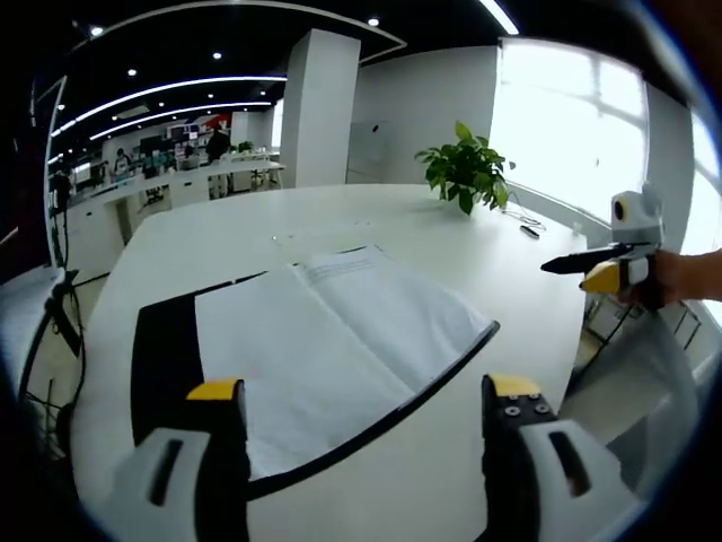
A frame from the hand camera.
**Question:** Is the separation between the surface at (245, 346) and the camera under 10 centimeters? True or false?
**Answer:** False

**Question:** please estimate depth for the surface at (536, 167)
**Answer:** Approximately 173.7 centimeters.

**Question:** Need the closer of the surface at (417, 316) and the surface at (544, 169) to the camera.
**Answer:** The surface at (417, 316) is closer.

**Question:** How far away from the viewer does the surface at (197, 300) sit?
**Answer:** About 30.3 centimeters from the camera.

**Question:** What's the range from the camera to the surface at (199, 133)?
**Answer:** About 339.8 centimeters.

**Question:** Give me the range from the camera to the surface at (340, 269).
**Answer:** Somewhere near 40.5 centimeters.

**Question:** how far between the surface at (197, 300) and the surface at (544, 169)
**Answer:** Roughly 266.6 centimeters.

